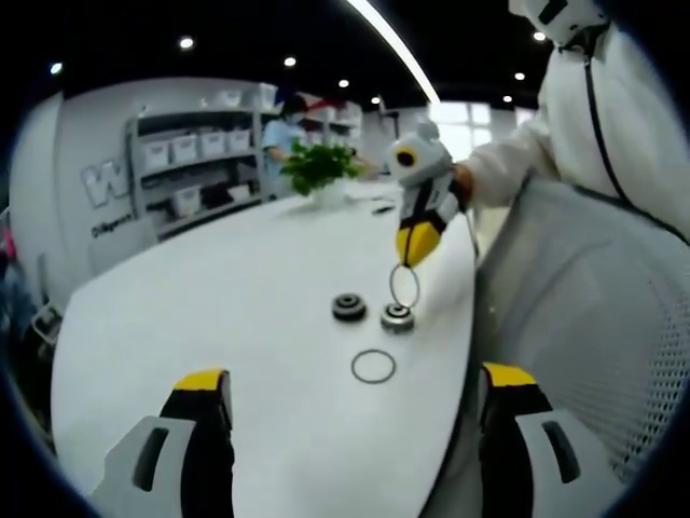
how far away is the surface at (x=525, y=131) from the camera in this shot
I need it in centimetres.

25.1 centimetres

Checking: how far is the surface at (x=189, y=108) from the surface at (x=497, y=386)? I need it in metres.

2.616 metres

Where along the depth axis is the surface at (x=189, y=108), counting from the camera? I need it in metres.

1.405 metres

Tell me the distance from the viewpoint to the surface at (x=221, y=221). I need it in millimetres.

1019 millimetres

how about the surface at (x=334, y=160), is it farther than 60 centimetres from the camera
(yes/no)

Yes

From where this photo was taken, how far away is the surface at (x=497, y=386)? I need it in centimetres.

7.3 centimetres

